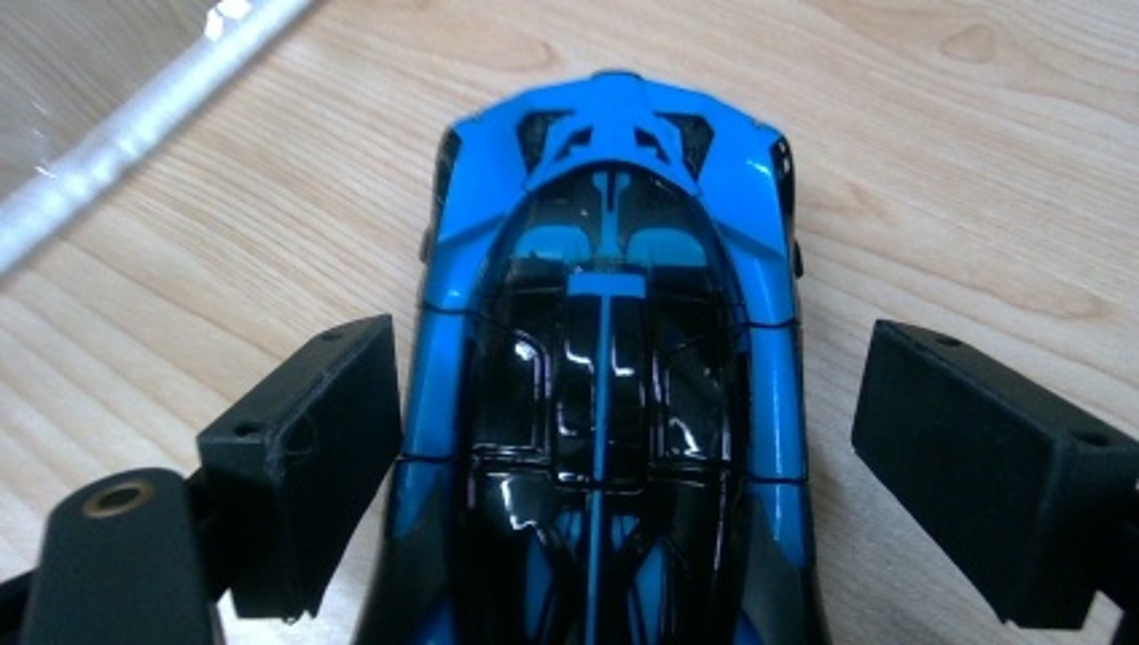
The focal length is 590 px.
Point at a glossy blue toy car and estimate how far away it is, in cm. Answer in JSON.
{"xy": [600, 506], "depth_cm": 7.3}
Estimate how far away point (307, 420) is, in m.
0.065
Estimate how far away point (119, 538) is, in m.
0.052
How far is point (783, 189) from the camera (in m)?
0.091
